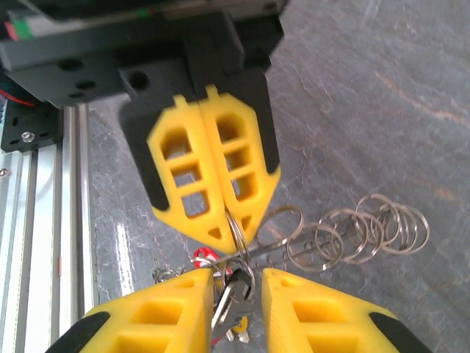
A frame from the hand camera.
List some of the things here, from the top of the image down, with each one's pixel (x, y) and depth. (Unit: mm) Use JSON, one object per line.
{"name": "yellow plastic piece", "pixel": [207, 154], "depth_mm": 103}
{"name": "yellow plastic piece", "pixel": [242, 326], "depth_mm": 239}

